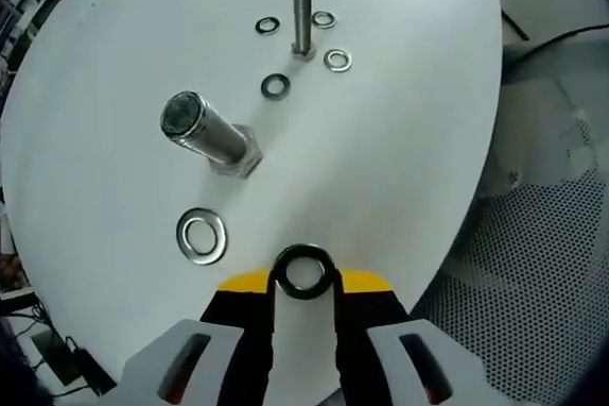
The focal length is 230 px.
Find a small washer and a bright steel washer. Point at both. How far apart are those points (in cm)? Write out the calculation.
Small washer: at (282, 79), depth ≈ 13.9 cm
Bright steel washer: at (203, 215), depth ≈ 13.0 cm
Offset across the image ≈ 10.1 cm
Depth offset = 13.9 - 13.0 = 0.9 cm
Distance = sqrt(offset across the image^2 + depth offset^2) = sqrt(10.1^2 + 0.9^2) = 10.1 cm
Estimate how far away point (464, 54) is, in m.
0.143
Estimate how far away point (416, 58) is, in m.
0.141
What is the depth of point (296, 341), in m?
0.120
